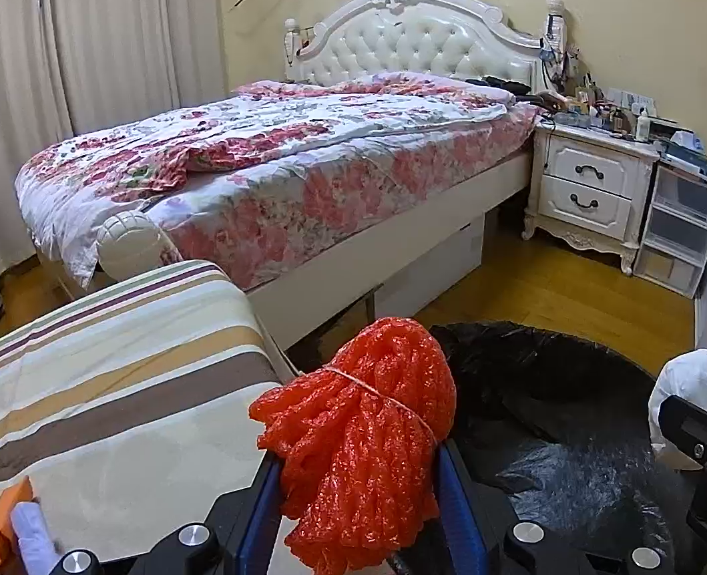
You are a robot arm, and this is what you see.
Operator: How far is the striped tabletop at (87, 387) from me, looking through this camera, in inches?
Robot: Looks like 8.4 in.
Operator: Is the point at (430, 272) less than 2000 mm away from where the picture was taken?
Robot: Yes.
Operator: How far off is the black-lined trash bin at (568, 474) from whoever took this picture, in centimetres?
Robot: The camera is 29.5 cm from the black-lined trash bin at (568, 474).
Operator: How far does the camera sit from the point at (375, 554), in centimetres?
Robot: 8.7 cm.
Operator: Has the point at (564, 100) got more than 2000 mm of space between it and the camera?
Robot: No.
